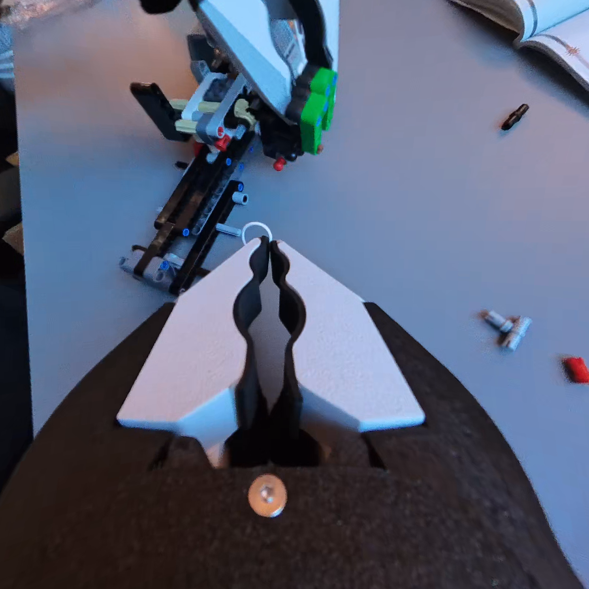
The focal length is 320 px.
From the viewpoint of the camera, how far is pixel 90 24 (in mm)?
363

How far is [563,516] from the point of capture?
0.411ft

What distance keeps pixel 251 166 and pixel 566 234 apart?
0.180m

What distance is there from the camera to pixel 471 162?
0.181m

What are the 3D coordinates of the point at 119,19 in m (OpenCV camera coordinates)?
(-0.211, -0.332, 0.347)

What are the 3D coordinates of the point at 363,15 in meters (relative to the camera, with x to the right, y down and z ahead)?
(0.055, -0.226, 0.246)

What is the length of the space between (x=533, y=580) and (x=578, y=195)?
17.7 centimetres

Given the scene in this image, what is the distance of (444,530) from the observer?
0.050 meters

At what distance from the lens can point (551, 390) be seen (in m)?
0.138

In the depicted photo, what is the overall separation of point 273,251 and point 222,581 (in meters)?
0.097

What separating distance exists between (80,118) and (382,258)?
326 mm

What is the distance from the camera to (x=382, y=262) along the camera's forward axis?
0.173 meters

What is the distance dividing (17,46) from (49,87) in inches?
6.49

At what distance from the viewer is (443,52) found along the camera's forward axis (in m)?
0.213

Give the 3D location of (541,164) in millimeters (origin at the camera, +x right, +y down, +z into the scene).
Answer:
(127, -69, 171)

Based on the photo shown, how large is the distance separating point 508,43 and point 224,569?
11.50 inches

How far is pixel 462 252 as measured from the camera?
0.165 metres

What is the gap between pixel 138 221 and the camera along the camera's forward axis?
8.83 inches
